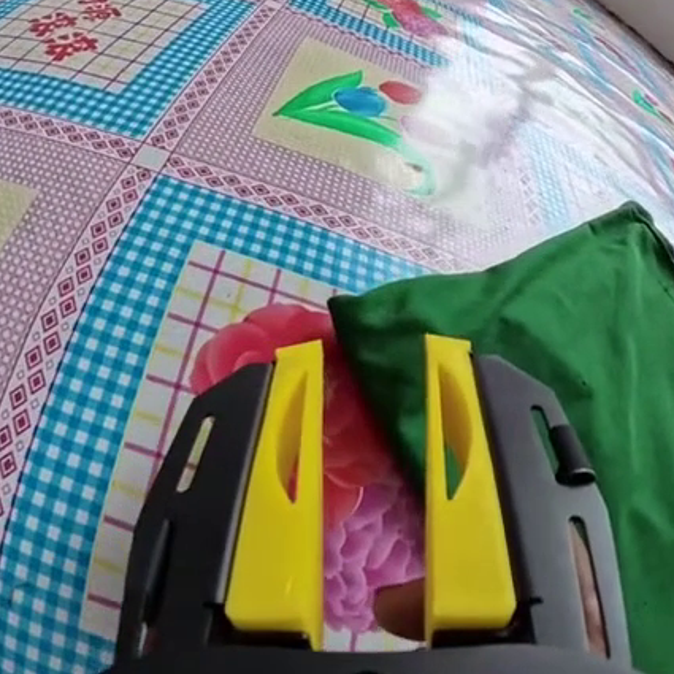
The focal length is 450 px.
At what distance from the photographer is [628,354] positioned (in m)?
0.282

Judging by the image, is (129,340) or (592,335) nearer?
(129,340)

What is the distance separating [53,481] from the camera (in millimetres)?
156

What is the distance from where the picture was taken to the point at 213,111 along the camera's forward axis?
0.276 meters

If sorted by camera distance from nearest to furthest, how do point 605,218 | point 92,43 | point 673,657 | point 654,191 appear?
point 673,657 → point 92,43 → point 605,218 → point 654,191

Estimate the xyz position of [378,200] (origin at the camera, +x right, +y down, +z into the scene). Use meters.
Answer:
(0.026, -0.091, 0.286)

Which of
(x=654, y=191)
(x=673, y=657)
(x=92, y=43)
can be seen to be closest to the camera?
(x=673, y=657)

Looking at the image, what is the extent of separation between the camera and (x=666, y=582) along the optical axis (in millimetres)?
205

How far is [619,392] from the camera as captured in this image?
0.261m

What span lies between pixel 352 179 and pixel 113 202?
0.151m

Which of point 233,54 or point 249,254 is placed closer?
point 249,254

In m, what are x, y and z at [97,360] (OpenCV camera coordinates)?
(-0.108, 0.010, 0.185)

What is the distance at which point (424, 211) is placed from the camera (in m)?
0.297

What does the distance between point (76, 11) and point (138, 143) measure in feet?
0.681

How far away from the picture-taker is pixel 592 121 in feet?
1.703

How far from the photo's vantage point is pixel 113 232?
21.3 centimetres

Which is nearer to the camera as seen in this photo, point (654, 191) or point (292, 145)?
point (292, 145)

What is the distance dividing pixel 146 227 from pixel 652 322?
0.380m

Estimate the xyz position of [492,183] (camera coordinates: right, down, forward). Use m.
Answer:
(0.128, -0.130, 0.345)

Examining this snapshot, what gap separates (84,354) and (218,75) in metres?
0.235

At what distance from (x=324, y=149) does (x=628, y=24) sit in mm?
1710

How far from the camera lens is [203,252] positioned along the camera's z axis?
22.5 centimetres

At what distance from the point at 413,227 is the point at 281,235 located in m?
0.091
